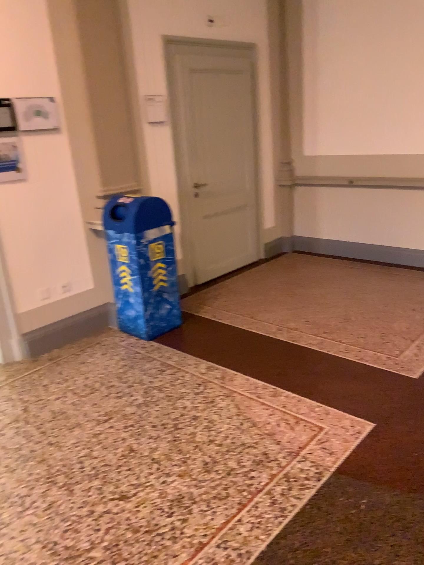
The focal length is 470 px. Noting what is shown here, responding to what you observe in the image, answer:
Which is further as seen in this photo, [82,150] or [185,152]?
[185,152]

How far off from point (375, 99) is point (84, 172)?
2908mm

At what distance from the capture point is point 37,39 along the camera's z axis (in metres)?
3.20

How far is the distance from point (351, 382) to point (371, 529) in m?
1.09

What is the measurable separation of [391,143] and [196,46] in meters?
2.07

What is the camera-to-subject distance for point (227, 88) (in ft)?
15.5

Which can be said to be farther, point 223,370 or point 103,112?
point 103,112

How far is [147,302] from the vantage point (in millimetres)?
3549

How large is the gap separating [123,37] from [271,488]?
337cm

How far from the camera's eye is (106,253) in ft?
11.6

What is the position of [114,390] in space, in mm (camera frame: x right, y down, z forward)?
(-596, 709, 2914)

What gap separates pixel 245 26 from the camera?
4855 millimetres

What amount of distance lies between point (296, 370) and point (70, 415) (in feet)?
4.56

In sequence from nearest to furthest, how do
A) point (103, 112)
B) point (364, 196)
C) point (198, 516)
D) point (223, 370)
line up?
point (198, 516)
point (223, 370)
point (103, 112)
point (364, 196)

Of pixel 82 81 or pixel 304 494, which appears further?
pixel 82 81

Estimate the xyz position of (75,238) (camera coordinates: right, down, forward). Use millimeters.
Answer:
(-1066, -298, 3689)

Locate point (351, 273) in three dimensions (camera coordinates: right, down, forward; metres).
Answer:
(1.40, -0.03, 4.69)

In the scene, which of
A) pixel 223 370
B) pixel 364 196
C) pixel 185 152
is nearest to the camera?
pixel 223 370

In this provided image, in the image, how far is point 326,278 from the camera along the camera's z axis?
462 cm

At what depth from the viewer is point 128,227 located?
341cm

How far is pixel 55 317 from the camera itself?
363cm

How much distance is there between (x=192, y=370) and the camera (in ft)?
10.1

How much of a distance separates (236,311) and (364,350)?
46.0 inches
